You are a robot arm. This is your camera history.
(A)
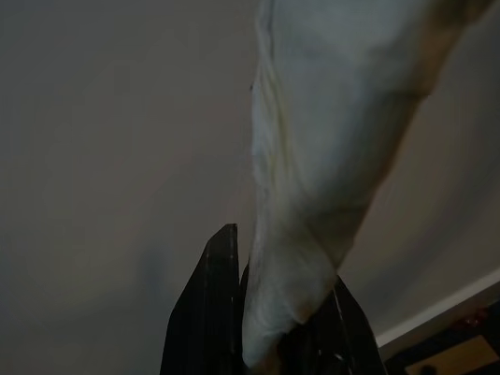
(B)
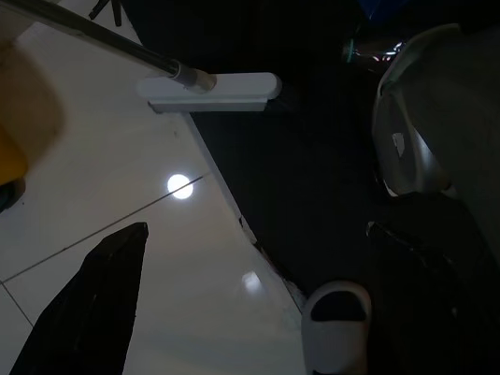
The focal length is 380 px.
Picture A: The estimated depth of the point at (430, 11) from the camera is 0.052m.
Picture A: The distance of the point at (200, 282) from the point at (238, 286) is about 0.008m.
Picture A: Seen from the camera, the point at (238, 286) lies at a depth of 0.076m.
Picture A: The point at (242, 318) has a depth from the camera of 0.072m.
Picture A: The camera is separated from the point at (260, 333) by 0.069m.
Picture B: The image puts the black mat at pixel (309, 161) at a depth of 0.581m.
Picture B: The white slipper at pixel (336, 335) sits 0.584m from the camera.
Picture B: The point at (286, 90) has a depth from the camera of 0.508m.
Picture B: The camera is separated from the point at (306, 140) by 0.574m.
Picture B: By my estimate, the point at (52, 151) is 0.682m from the camera.
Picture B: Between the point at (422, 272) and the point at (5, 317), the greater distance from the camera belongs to the point at (5, 317).
